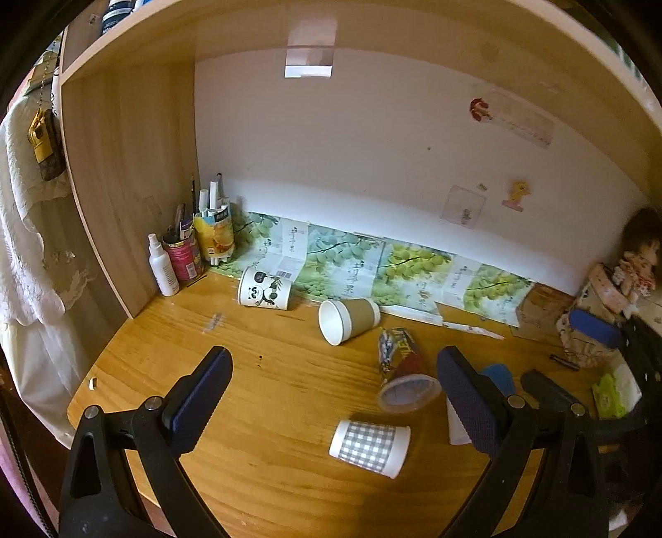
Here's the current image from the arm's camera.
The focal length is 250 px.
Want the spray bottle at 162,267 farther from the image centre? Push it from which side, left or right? Right
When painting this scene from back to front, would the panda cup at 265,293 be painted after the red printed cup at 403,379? No
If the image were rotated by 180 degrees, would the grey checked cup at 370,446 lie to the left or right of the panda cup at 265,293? Left
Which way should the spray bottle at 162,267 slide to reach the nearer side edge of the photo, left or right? Left
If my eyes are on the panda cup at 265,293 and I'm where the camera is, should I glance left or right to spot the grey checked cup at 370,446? Right
